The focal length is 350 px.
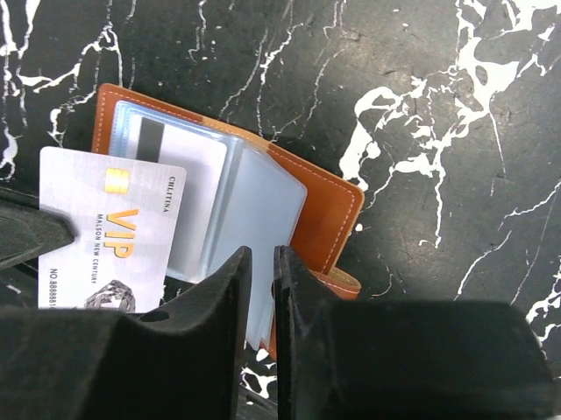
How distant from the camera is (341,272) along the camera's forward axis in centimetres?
19.6

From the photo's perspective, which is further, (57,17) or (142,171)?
(57,17)

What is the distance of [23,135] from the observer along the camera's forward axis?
0.215 metres

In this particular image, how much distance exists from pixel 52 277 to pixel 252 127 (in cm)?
11.9

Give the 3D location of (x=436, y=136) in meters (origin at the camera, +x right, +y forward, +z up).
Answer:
(0.078, 0.172, 0.039)

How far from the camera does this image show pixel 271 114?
0.183 m

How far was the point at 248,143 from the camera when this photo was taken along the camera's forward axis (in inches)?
7.22

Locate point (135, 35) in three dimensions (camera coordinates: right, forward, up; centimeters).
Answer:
(-7.8, 18.3, 9.6)

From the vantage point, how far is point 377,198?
0.187 meters

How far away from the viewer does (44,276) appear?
0.485ft

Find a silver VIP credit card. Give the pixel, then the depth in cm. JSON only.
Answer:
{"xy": [104, 232], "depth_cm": 14.8}

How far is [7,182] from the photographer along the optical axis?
228 millimetres

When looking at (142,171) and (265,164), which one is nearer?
(142,171)

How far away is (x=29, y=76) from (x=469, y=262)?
0.275m

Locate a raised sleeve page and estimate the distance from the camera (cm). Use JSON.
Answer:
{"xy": [254, 218], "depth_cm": 17.0}

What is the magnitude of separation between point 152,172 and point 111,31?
99 millimetres

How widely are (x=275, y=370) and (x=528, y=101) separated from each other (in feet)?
0.699

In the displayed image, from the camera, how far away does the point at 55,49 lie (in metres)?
0.194
